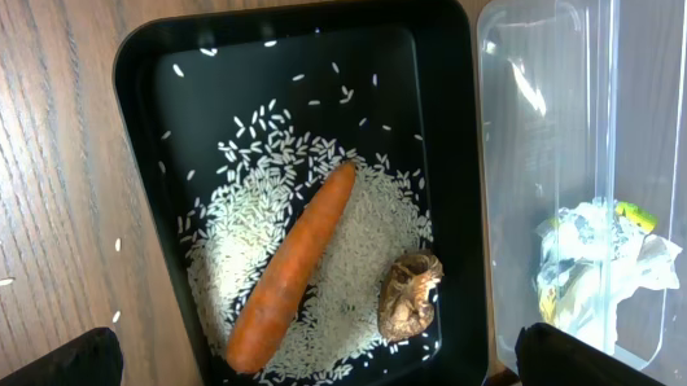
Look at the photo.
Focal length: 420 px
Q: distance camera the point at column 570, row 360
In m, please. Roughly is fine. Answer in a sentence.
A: Measured from the camera, the point at column 570, row 360 is 0.08 metres away.
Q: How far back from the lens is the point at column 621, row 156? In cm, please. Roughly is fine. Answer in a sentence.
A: The camera sees the point at column 621, row 156 at a depth of 39 centimetres.
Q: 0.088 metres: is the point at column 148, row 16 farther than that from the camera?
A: yep
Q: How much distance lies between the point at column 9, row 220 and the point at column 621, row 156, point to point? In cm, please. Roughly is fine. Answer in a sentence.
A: The vector from the point at column 9, row 220 to the point at column 621, row 156 has a length of 46 centimetres.
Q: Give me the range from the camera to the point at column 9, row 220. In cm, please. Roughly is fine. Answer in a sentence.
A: From the lens, the point at column 9, row 220 is about 19 centimetres away.
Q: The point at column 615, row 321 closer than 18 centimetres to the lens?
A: nope
